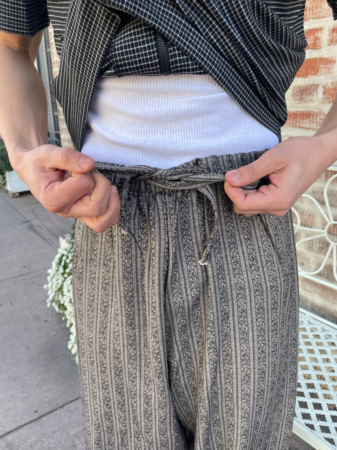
**45 cm: is the elastic waistband seen at (179, 181) farther than that from the camera?
1: Yes
2: No**
1

**What distance separates the tied bow on drawstring from the camera?
1: 34.9 cm
2: 18.0 cm
3: 130.7 cm
4: 67.5 cm**
4

**Need depth of the white ribbed tank top from the camera.
1: 67.4 cm
2: 38.2 cm**
1

**Depth to the surface at (155, 367), please.
1: 34.4 cm
2: 69.1 cm**
2

**From this vantage point, how far off is the surface at (114, 86)?
1: 140.6 cm
2: 610.4 cm
3: 67.5 cm
4: 292.9 cm**
3

**Guess how far the surface at (227, 86) is from the lens.
1: 65.1 cm
2: 44.8 cm
3: 30.8 cm
4: 21.2 cm**
1

**In this picture, how far from the camera is the surface at (191, 386)?
1: 36.9 cm
2: 72.3 cm**
2

